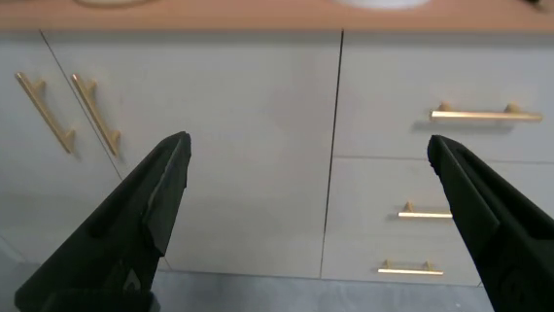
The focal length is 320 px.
1. Can you tell how far point x=461, y=253 is from the camera? Measure in inches.
Around 26.3 in.
2. Which is at less depth: point x=272, y=84 or point x=469, y=14?
I'd say point x=469, y=14.
3. In this picture, how far from the camera is point x=249, y=256? Measure in inches.
That's 29.6 in.
4. In this image, which is closer: point x=396, y=244 or point x=477, y=11?
That's point x=477, y=11.
5. Find the distance between point x=461, y=253 and point x=249, y=256. Measure in inches.
Estimated: 18.3 in.
6. Guess how far point x=225, y=71 is from the lens. Measure in inches.
Roughly 16.0 in from the viewpoint.
